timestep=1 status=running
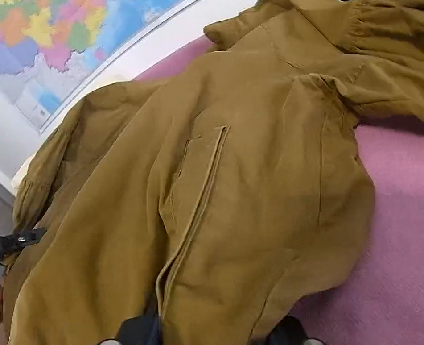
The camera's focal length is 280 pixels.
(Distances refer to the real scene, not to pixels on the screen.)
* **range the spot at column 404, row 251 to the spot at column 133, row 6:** 61.0 centimeters.
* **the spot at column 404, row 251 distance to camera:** 9.6 centimeters.
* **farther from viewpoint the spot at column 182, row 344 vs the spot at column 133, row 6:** The spot at column 133, row 6.
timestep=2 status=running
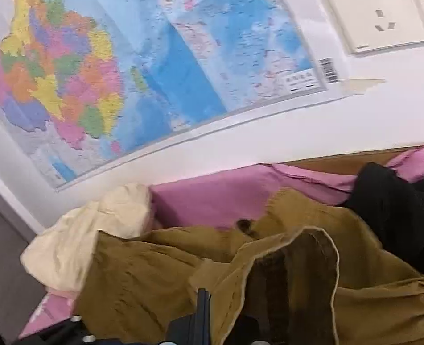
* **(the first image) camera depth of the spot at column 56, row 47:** 61.6 centimeters.
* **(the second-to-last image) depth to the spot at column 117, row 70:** 62.9 centimeters.
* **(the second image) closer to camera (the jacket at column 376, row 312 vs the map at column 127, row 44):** The jacket.
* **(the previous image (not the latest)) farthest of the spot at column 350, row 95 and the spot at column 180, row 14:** The spot at column 180, row 14.
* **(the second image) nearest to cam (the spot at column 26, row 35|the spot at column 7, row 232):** The spot at column 26, row 35.
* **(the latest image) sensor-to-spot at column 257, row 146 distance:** 37.2 centimeters.
